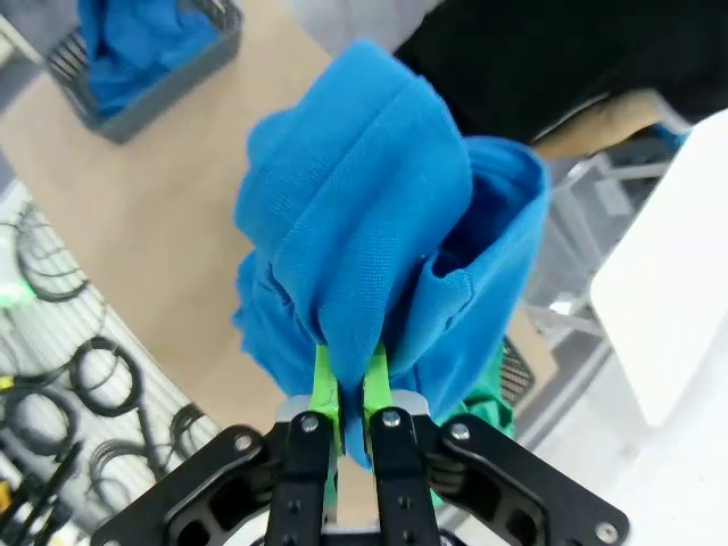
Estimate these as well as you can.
The offset in depth of the spot at (x=594, y=453) relative to the spot at (x=182, y=232) is 945 millimetres.
Of the spot at (x=307, y=50) and the spot at (x=600, y=68), the more distant from the viewpoint is the spot at (x=307, y=50).
Comparing how far the spot at (x=101, y=94) and the spot at (x=696, y=350) are from the camera, the nearer is the spot at (x=101, y=94).
By my estimate, the spot at (x=126, y=217) is 632 millimetres from the camera.
distance from the spot at (x=594, y=453) to the spot at (x=307, y=50) is roughly 1926 millimetres
